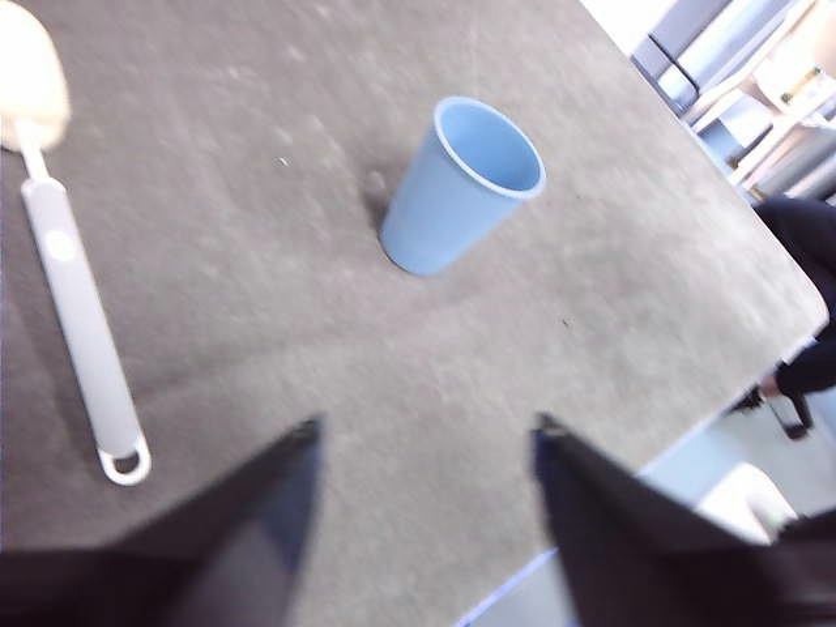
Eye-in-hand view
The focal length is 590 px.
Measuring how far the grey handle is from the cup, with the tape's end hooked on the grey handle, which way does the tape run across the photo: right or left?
Right
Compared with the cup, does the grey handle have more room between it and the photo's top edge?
Yes
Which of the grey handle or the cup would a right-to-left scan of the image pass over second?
The grey handle
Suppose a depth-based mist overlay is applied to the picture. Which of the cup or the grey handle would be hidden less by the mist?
The grey handle
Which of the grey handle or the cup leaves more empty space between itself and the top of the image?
The grey handle
